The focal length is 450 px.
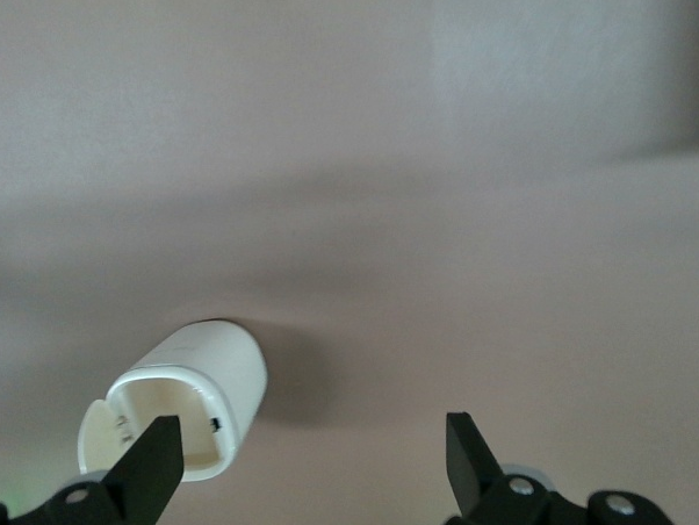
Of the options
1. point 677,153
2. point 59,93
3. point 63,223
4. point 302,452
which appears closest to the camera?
point 677,153

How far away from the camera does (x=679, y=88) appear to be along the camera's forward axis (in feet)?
1.346

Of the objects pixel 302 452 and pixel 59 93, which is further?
pixel 302 452

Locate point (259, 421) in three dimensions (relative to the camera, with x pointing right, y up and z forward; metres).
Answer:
(-0.119, -0.210, 0.593)

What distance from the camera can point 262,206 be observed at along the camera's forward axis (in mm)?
501

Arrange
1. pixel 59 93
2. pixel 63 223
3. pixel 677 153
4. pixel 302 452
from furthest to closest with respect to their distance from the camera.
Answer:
pixel 302 452
pixel 63 223
pixel 59 93
pixel 677 153

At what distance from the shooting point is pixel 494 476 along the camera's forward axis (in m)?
0.104

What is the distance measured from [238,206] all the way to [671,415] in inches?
21.57

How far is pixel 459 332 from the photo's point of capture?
1.692ft

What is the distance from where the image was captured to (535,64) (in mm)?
420

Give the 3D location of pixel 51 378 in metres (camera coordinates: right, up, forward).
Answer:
(-0.417, -0.162, 0.621)

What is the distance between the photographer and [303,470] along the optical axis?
1.998ft

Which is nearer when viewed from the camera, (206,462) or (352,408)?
(206,462)

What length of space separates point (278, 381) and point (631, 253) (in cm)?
42.9

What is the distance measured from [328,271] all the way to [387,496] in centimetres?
32.7

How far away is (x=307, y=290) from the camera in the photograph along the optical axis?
0.526 m

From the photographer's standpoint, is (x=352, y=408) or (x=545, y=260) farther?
(x=352, y=408)

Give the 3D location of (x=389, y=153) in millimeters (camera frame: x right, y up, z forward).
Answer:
(42, 113, 464)

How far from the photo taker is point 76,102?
493 mm

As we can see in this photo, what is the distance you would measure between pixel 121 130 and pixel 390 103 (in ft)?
0.991

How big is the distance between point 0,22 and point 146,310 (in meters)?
0.356

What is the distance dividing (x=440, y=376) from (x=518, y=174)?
0.249 metres

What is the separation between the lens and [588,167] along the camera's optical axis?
1.451 ft
